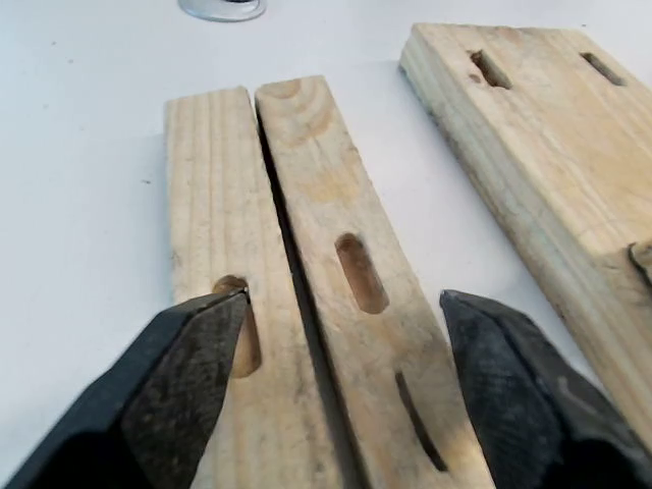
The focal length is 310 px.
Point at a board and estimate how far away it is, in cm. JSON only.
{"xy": [385, 343], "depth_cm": 8.9}
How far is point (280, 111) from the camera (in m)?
0.139
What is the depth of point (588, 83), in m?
0.177
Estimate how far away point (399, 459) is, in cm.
7.6
